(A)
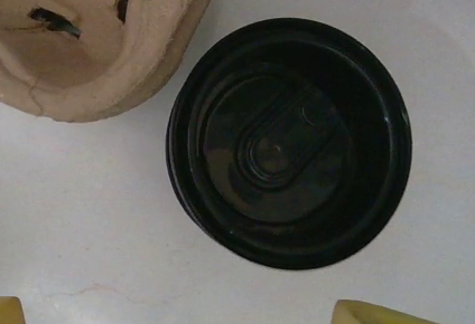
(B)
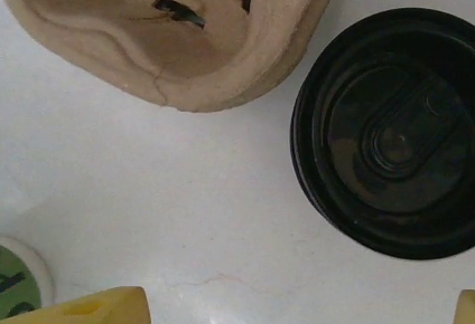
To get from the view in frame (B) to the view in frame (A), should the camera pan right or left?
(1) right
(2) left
1
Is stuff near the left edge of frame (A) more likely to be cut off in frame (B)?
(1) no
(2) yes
1
